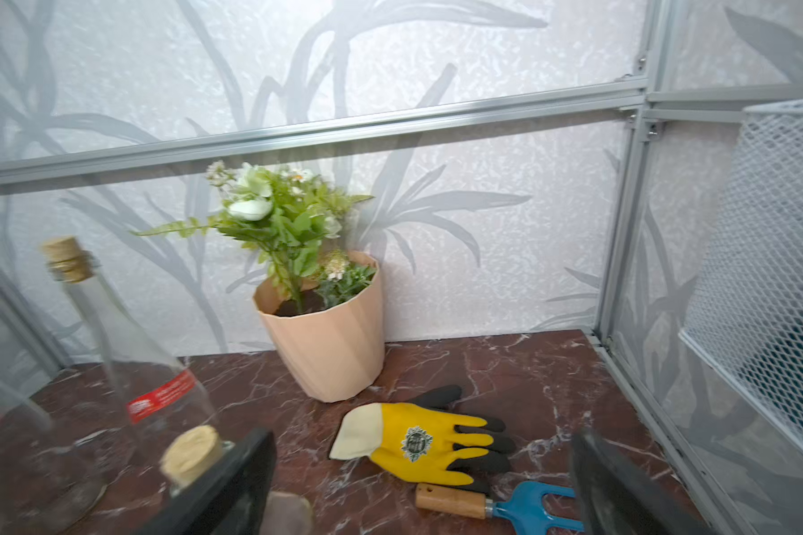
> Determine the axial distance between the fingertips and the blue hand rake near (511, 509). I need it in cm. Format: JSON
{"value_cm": 12.9}
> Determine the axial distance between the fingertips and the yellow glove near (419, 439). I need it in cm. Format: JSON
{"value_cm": 21.0}
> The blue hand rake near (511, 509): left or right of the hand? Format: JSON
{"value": "right"}
